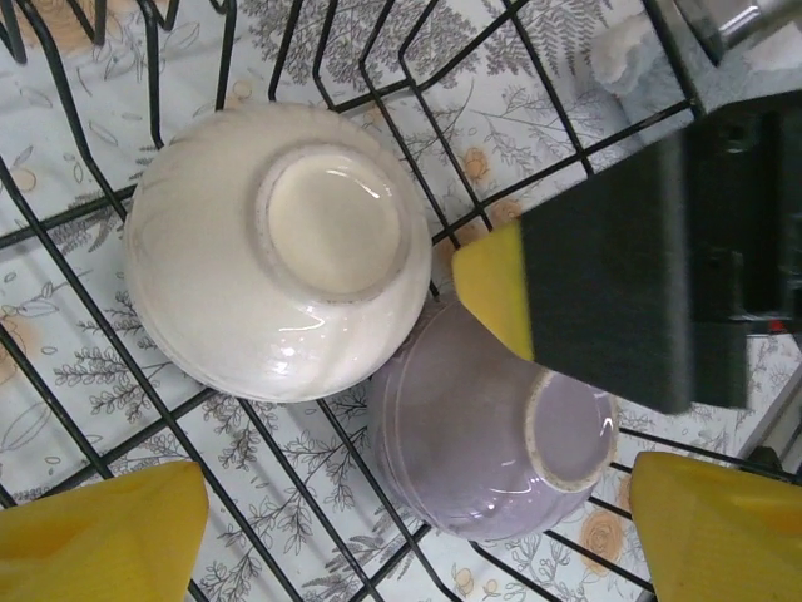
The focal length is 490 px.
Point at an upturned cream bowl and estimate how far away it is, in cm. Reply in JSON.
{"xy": [251, 264], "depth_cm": 14.1}
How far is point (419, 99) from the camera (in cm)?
27.7
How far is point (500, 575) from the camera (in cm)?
26.9
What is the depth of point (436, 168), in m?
0.279
